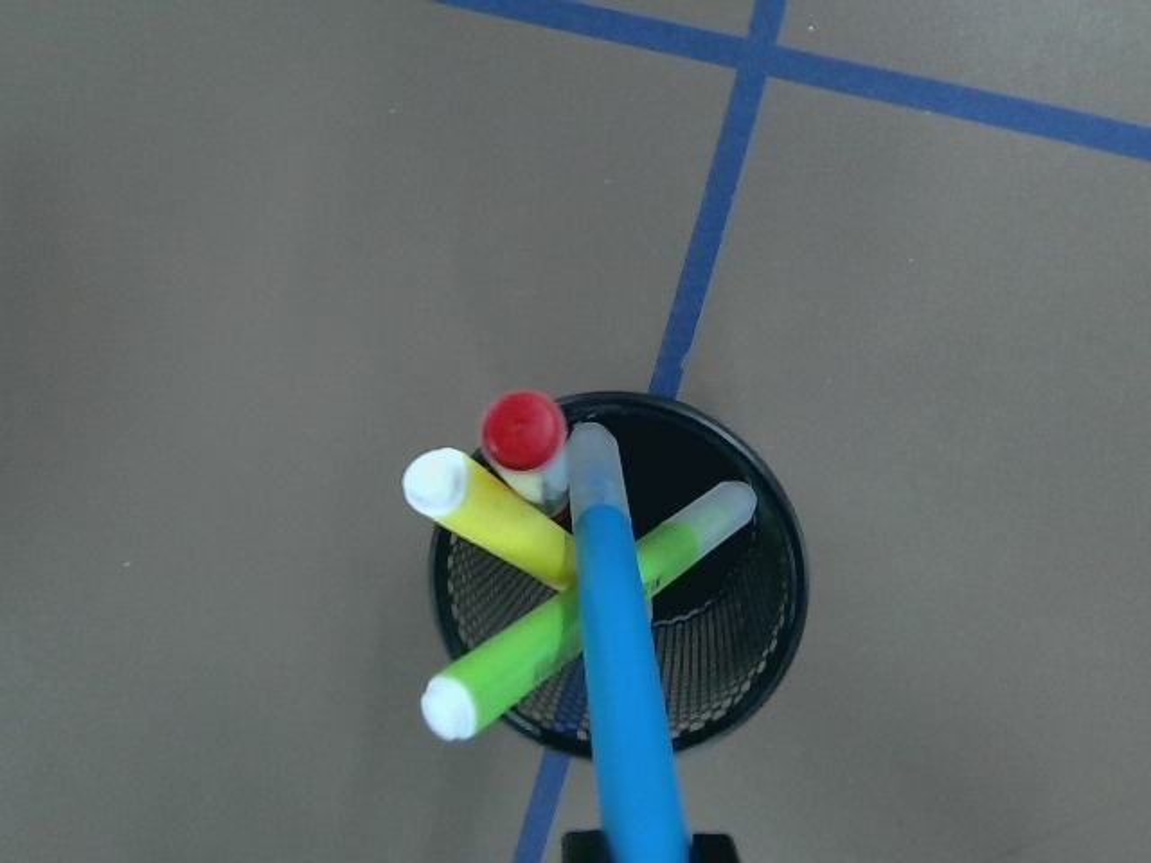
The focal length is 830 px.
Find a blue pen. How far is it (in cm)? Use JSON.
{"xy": [641, 813], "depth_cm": 12.9}
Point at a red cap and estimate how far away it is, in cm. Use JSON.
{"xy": [526, 427], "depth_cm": 15.4}
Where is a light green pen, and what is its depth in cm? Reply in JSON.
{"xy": [490, 678], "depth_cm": 15.9}
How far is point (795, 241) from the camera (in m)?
0.277
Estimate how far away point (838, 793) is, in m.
0.288
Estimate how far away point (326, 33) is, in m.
0.294
